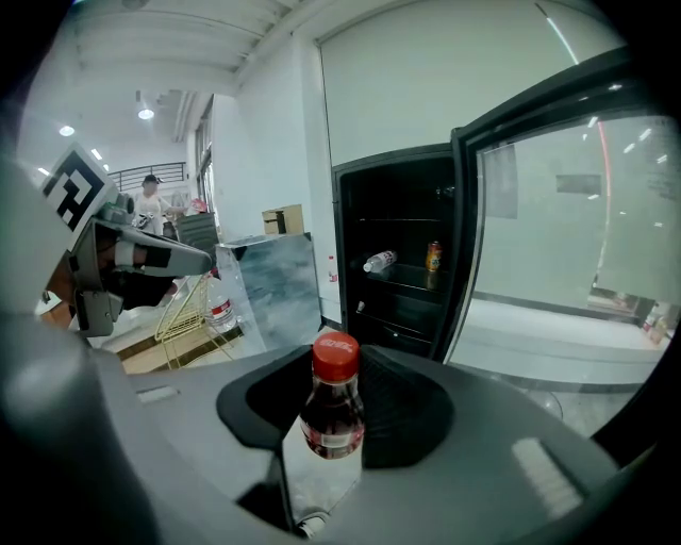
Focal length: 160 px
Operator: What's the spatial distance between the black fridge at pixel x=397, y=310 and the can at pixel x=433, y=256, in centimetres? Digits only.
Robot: 33.5
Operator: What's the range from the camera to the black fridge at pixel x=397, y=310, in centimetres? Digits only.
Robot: 76.5
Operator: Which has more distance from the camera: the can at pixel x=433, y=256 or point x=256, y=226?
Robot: point x=256, y=226
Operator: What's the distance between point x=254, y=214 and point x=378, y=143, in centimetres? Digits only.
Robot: 135.8
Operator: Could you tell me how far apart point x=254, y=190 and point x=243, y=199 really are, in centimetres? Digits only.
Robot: 34.8
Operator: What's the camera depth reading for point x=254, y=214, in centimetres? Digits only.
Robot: 155.7
